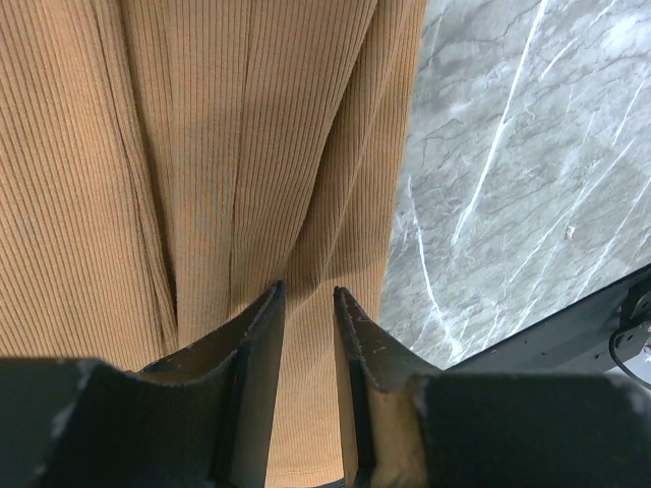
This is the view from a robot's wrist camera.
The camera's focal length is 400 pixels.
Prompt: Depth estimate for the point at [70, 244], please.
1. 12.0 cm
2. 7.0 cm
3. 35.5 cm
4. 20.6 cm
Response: 1. 12.0 cm

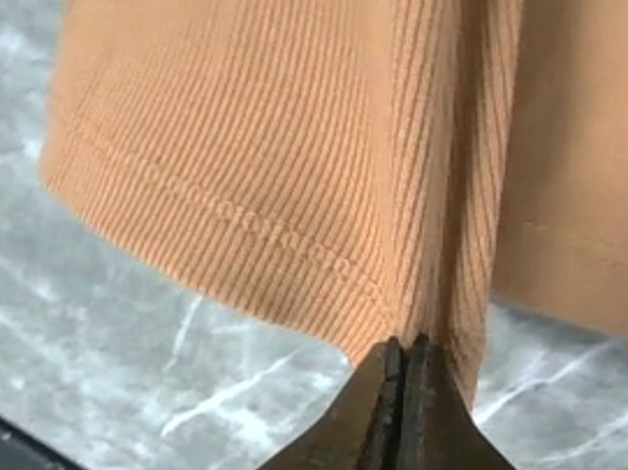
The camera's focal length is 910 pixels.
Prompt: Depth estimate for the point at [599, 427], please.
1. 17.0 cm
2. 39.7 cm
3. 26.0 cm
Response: 1. 17.0 cm

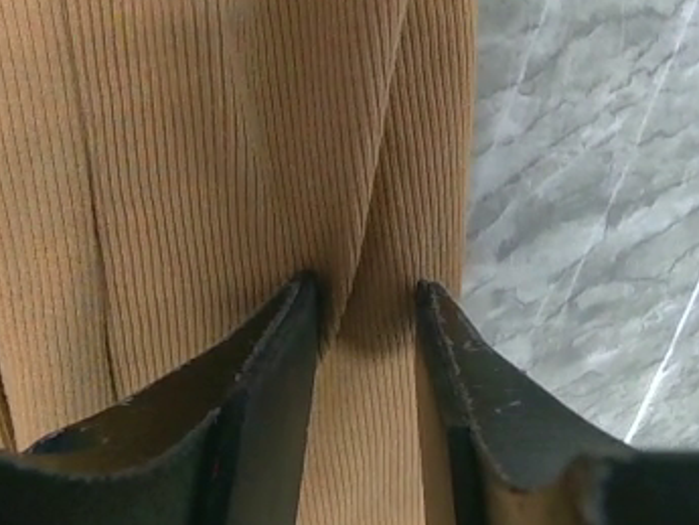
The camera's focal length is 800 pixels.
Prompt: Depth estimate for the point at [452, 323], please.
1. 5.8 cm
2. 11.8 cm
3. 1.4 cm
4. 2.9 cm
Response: 2. 11.8 cm

